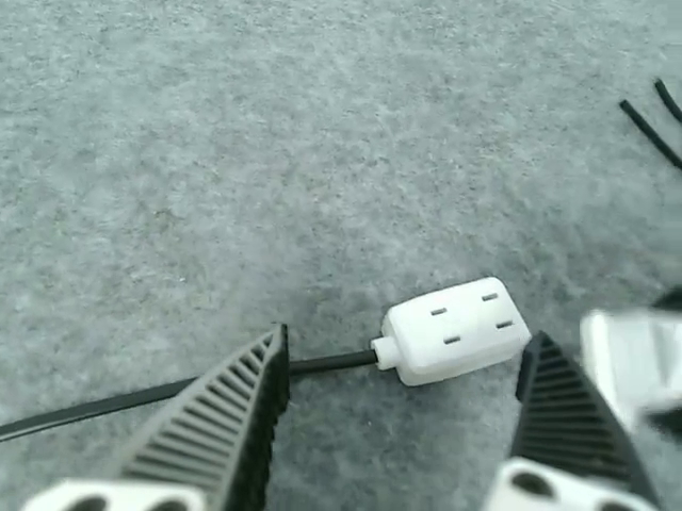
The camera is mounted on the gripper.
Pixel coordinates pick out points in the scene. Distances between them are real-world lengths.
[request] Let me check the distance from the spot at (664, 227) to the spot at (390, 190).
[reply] approximately 4.6 inches
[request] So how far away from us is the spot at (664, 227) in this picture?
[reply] approximately 8.0 inches
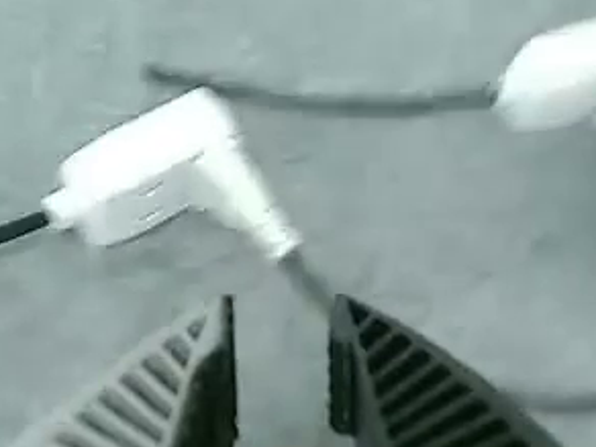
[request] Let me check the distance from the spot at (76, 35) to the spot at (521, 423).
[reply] approximately 8.9 inches
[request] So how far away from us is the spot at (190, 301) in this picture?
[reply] approximately 9.5 inches
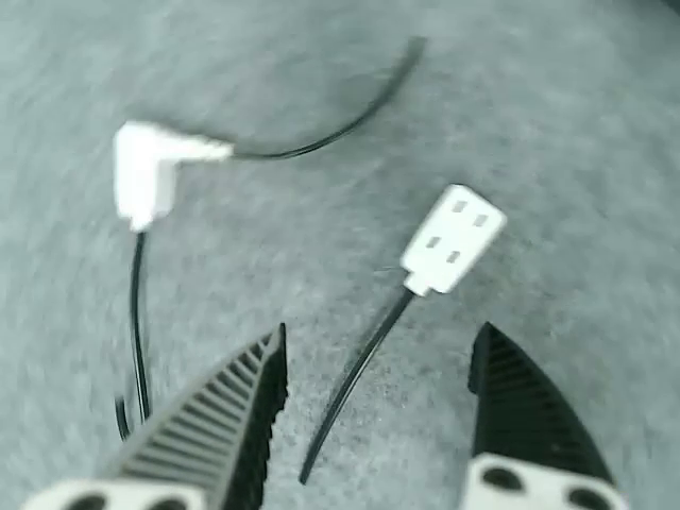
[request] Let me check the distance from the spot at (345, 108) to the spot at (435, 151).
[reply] approximately 2.0 inches
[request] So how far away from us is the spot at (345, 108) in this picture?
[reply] approximately 9.7 inches
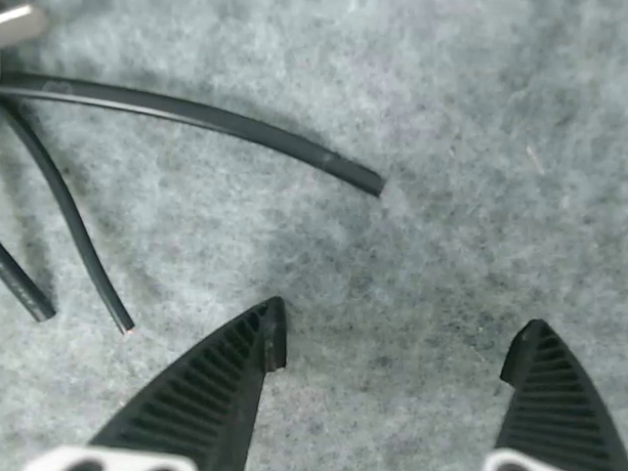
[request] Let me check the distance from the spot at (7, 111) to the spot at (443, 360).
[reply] approximately 4.9 inches
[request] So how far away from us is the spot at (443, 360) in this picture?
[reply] approximately 4.9 inches
